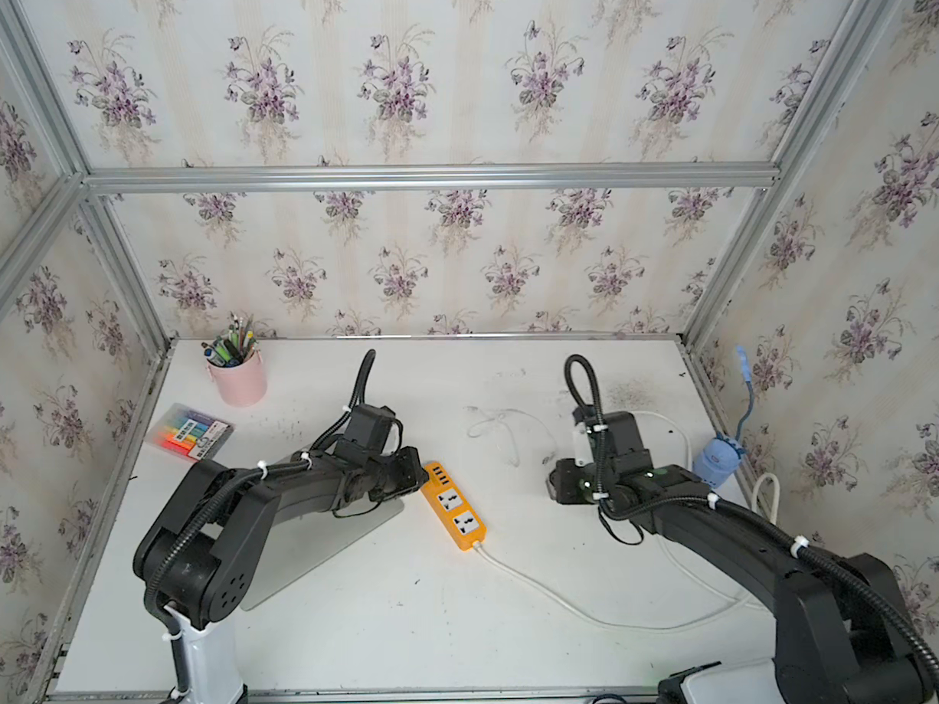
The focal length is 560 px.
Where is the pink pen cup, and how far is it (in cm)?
(244, 384), 104.3 cm
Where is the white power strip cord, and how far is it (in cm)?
(484, 573), 89.7 cm
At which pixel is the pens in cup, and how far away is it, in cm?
(239, 344), 104.9 cm
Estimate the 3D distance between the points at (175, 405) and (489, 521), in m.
0.634
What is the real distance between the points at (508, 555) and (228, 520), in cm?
53.2
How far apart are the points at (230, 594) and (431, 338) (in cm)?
83.0
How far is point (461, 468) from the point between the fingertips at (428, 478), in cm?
7.1
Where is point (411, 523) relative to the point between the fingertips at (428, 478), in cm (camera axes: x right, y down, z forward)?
-2.9, 7.4, -1.3
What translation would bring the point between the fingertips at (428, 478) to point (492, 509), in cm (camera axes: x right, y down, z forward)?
10.8, 5.1, -0.4
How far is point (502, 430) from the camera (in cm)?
107.1
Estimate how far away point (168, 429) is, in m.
1.056
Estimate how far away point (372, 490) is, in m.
0.835
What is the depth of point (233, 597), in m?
0.521
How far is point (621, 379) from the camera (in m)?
1.150
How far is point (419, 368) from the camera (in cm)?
119.5
